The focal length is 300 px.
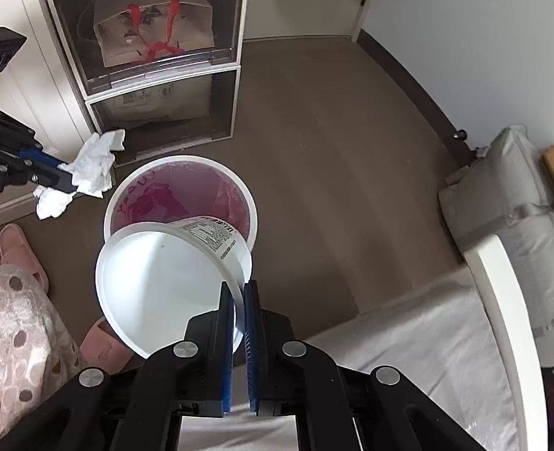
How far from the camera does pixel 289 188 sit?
87.5cm

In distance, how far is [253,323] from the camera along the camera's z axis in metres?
0.09

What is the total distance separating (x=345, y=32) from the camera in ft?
4.20

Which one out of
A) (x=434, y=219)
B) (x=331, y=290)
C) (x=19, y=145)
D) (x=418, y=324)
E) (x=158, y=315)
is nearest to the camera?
(x=158, y=315)

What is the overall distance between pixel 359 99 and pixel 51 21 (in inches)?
42.77

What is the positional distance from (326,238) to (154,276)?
71.8 cm

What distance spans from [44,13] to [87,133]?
1.050ft

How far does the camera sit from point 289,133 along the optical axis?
965 mm

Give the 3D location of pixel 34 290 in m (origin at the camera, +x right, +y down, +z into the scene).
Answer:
(-0.267, 0.076, 0.249)

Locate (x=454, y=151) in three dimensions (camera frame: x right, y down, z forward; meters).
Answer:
(0.749, -0.298, 1.066)

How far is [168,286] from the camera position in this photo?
0.463 ft

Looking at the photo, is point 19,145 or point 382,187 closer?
point 19,145

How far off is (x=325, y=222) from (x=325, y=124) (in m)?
0.39

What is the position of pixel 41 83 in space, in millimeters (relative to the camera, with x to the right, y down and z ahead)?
(-439, -274, 391)

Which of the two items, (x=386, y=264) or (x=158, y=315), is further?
(x=386, y=264)

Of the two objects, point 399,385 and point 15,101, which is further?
point 15,101

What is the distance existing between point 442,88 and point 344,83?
1.400 feet

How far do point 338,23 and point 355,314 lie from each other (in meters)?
1.29

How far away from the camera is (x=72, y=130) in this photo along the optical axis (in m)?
0.54

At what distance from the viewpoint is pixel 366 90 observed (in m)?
1.15

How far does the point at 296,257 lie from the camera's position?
78.9cm

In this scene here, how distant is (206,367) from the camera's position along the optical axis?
7.4 centimetres

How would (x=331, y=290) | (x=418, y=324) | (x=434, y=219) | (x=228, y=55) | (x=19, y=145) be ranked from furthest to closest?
1. (x=434, y=219)
2. (x=331, y=290)
3. (x=228, y=55)
4. (x=418, y=324)
5. (x=19, y=145)
